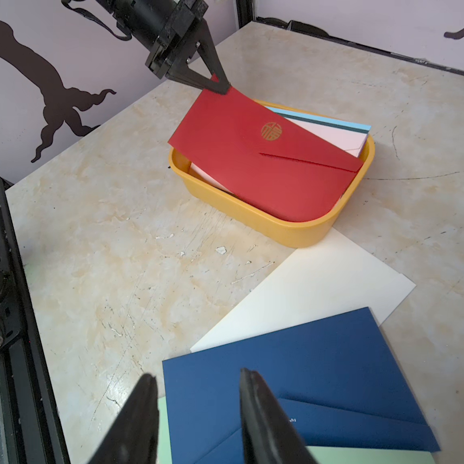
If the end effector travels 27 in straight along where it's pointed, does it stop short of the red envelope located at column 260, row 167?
nope
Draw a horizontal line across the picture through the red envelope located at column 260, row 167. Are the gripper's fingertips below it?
Yep.
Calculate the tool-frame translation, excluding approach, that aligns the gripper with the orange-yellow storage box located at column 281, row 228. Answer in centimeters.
In the gripper's frame, pointing the fingers straight at the orange-yellow storage box located at column 281, row 228 calls for a shift of 8.8 cm right and 4.0 cm down.
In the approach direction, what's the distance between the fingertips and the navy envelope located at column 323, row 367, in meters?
Estimated 0.118 m.
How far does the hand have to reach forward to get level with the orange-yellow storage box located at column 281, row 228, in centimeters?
The orange-yellow storage box located at column 281, row 228 is 20.4 cm ahead.
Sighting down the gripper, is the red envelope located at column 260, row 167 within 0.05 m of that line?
nope
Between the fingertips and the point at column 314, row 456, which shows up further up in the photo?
The fingertips are further up in the photo.
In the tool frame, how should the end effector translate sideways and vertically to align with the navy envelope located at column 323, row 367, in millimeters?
The sideways and vertical offset from the gripper's axis to the navy envelope located at column 323, row 367 is 119 mm right and 139 mm down.
